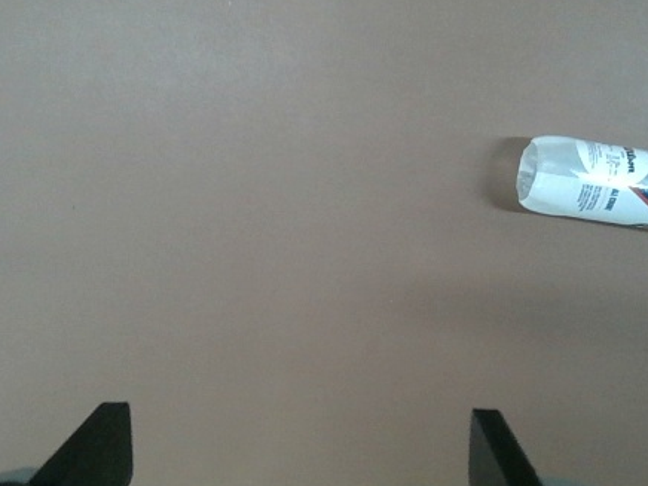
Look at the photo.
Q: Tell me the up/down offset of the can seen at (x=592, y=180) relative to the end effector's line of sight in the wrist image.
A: A correction of 0.069 m up.
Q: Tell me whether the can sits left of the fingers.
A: no
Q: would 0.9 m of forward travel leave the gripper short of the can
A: no
